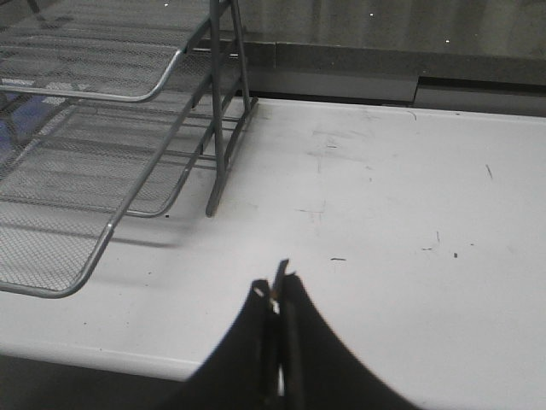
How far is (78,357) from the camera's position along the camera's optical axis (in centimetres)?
35.7

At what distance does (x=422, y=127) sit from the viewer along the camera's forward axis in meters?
0.64

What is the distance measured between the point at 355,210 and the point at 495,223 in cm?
15.7

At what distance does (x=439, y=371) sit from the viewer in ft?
1.14

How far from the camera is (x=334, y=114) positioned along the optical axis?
0.67 m

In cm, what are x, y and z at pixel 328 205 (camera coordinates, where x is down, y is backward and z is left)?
(1.2, -50.5, -6.9)

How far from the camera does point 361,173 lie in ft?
1.81

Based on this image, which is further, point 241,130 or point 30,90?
point 241,130

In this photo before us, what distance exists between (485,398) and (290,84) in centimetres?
51.4

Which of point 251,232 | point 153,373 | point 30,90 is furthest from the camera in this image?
point 251,232

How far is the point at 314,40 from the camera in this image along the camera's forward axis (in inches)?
25.47

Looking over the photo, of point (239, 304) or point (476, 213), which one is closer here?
point (239, 304)

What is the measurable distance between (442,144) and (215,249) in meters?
0.37

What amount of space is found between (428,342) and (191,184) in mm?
323

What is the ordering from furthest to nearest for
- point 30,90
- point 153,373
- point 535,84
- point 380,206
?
point 535,84 > point 380,206 > point 30,90 > point 153,373

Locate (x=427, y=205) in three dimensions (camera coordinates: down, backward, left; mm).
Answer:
(12, -505, -188)

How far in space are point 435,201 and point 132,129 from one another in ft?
1.40

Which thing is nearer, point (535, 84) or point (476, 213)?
point (476, 213)

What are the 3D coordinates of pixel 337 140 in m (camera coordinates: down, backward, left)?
(-0.080, -0.614, -0.098)

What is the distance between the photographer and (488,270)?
0.43 m

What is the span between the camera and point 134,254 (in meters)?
0.44

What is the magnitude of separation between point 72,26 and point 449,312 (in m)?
0.52

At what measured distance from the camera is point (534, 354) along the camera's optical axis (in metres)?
0.36
